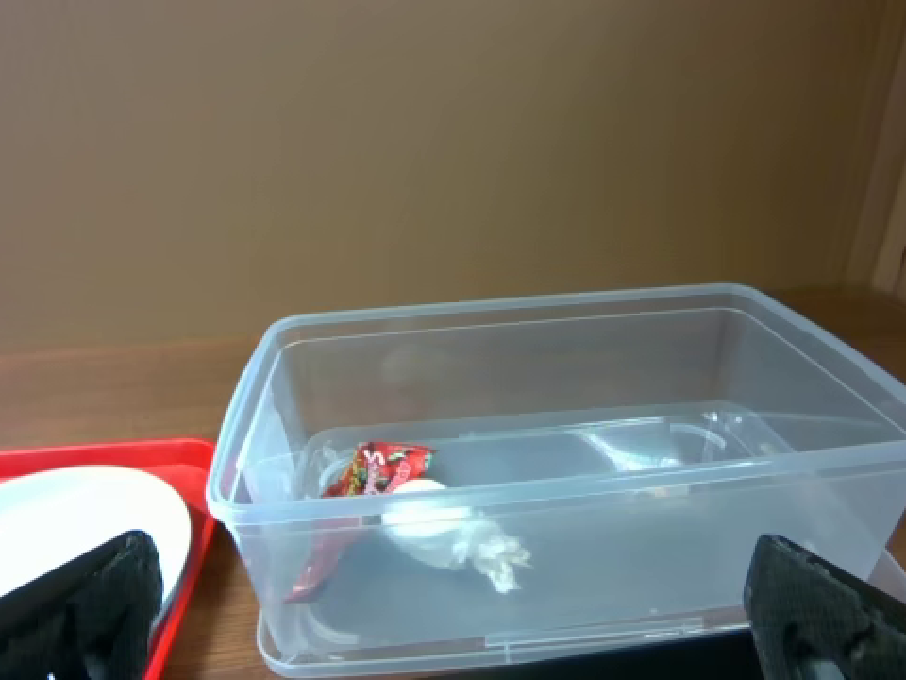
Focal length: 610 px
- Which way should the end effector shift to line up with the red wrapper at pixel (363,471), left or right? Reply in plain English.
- Left, I think.
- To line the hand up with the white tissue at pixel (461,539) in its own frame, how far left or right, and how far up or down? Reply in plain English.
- Move the gripper 0.3 centimetres to the right and 10.2 centimetres down.
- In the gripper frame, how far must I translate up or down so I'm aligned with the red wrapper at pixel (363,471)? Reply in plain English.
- The up/down offset of the red wrapper at pixel (363,471) from the tool axis, in the tool frame, is 16.5 centimetres down.
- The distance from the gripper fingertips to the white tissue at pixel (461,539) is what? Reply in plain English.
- 15.5 centimetres away.
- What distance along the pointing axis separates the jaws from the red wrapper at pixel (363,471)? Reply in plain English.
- Approximately 24.4 centimetres.
